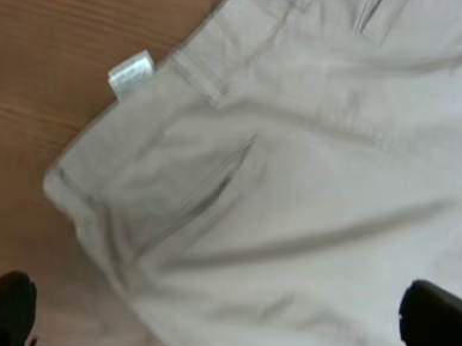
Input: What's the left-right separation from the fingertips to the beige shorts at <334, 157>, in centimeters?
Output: Just about 9.5 centimeters to the right.
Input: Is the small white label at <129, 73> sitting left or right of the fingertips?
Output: Left, judging by the image.
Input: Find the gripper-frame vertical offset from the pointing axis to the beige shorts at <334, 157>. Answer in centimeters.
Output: Move 7.1 centimeters down.
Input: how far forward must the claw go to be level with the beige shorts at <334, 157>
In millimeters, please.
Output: About 220 millimeters along the axis.
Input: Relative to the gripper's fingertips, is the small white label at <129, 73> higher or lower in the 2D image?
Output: In the 2D image, the small white label at <129, 73> appears higher than the gripper's fingertips.
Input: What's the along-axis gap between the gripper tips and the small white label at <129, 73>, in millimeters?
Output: 240 millimeters or so.
